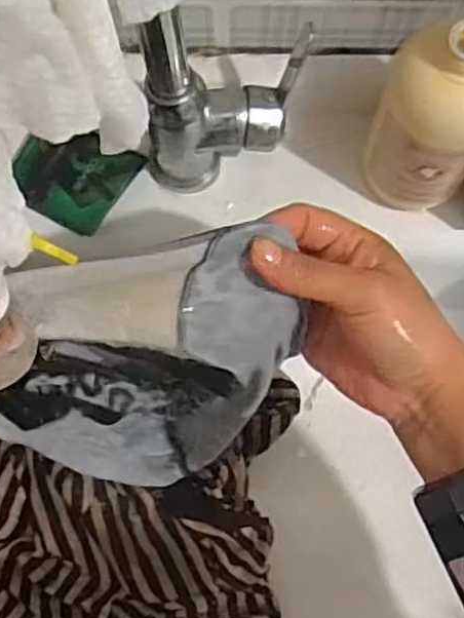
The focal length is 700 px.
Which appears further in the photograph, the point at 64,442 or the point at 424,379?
the point at 64,442

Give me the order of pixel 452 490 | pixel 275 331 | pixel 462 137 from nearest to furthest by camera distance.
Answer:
pixel 452 490, pixel 275 331, pixel 462 137

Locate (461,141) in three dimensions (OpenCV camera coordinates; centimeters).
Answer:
(12.9, -9.4, 40.0)

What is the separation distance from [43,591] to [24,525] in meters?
0.051

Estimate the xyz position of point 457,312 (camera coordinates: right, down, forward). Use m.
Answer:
(0.172, 0.003, 0.533)

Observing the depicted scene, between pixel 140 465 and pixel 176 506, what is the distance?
0.055m

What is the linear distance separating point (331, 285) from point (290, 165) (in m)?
0.197

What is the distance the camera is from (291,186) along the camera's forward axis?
1.610ft

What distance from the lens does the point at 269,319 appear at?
13.88 inches

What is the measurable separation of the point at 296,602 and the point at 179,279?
33.2cm

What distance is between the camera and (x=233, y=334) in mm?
353

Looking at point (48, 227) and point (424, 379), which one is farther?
point (48, 227)

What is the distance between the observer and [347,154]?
0.502 m

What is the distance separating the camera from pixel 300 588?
548mm

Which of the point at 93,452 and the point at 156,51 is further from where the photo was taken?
the point at 93,452

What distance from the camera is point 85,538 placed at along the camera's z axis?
0.495 m

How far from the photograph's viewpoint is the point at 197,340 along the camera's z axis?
1.161 feet

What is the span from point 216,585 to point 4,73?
0.397 meters

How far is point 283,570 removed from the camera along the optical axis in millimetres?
556

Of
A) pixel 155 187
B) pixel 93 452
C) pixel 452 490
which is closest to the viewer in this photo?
pixel 452 490

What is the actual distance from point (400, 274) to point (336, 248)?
0.113ft

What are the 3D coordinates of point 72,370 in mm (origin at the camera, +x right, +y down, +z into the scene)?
(-85, 33, 371)

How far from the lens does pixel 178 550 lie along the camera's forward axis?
496 millimetres
